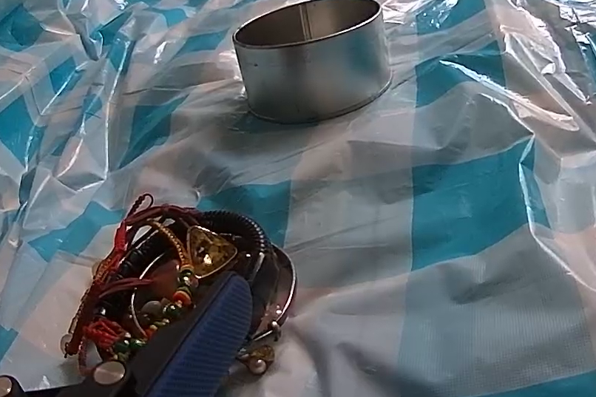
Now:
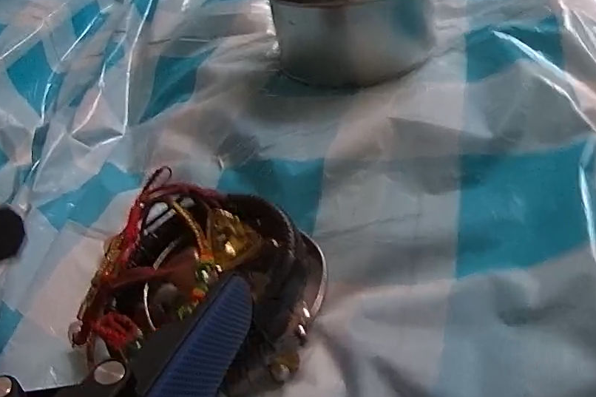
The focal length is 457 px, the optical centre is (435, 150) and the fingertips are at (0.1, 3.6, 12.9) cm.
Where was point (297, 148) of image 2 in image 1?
[266, 174]
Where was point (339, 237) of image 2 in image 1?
[305, 248]
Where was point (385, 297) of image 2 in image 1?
[349, 294]
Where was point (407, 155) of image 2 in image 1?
[364, 173]
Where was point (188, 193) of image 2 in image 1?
[169, 213]
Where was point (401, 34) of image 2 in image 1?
[356, 70]
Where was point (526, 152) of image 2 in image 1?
[470, 159]
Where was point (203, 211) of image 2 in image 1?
[183, 228]
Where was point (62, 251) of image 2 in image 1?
[52, 278]
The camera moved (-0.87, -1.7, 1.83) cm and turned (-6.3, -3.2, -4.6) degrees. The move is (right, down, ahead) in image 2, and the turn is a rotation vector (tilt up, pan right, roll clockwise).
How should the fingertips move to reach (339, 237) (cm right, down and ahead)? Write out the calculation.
Match in image 1: (305, 248)
Lens distortion: small
With the camera's turn undone = (305, 248) rotated by (6.3, 3.2, 4.6) degrees = (329, 186)
Shift in y = 186 − 237 = -51 px
Pixels from centre = 186 − 150 = 36 px
Depth = (focal length × move down − pixels from centre × move ahead) ÷ shift = (457 × (-1.7) − 36 × 1.83) ÷ (-51) = (-776.9 − 65.88) ÷ (-51) = -842.78 ÷ (-51) = 16.5 cm
Right of the camera = (x − centre x) × depth ÷ focal length = (339 − 435) × 16.5 ÷ 457 = -3.5 cm
Down from the camera = (y − centre y) × depth ÷ focal length = (237 − 150) × 16.5 ÷ 457 = 3.1 cm
Offset = (right, down, depth) − fingertips = (-3.5, 3.1, 16.5) − (0.1, 3.6, 12.9) = (-3.6, -0.5, 3.6) cm
If I closed now, would that point be between the fingertips? no
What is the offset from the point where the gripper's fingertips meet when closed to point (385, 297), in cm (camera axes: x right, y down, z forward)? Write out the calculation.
Match in image 1: (349, 294)
Lens distortion: small
With the camera's turn undone = (349, 294) rotated by (6.3, 3.2, 4.6) degrees = (368, 233)
Shift in y = 233 − 297 = -64 px
Pixels from centre = 233 − 150 = 83 px
Depth = (focal length × move down − pixels from centre × move ahead) ÷ shift = (457 × (-1.7) − 83 × 1.83) ÷ (-64) = (-776.9 − 151.89) ÷ (-64) = -928.79 ÷ (-64) = 14.5 cm
Right of the camera ≈ -1.7 cm
Down from the camera ≈ 4.9 cm
Offset = (right, down, depth) − fingertips = (-1.7, 4.9, 14.5) − (0.1, 3.6, 12.9) = (-1.8, 1.3, 1.6) cm
If I closed now, would that point be between the fingertips? maybe
